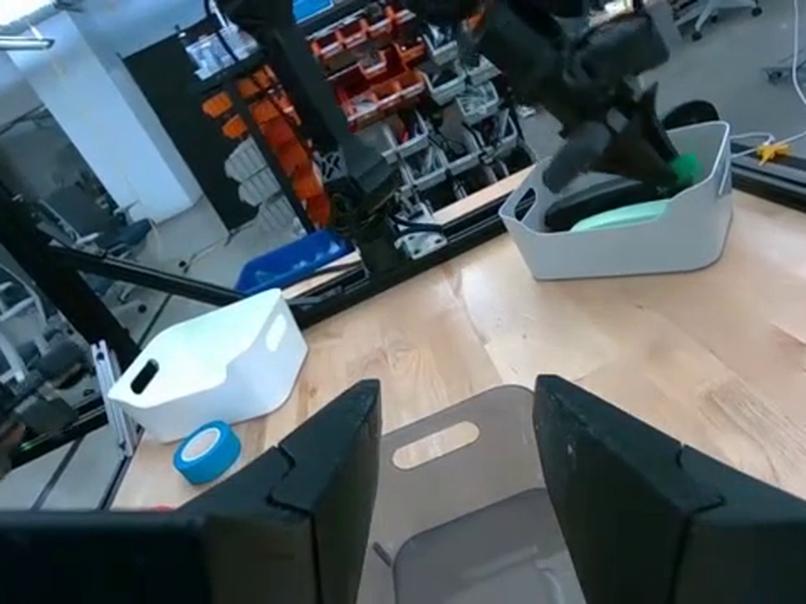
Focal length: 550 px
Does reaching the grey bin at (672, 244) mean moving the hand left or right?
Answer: right
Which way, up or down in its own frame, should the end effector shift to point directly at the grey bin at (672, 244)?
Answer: down
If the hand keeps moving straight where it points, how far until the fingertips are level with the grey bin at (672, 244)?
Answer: 35.3 centimeters
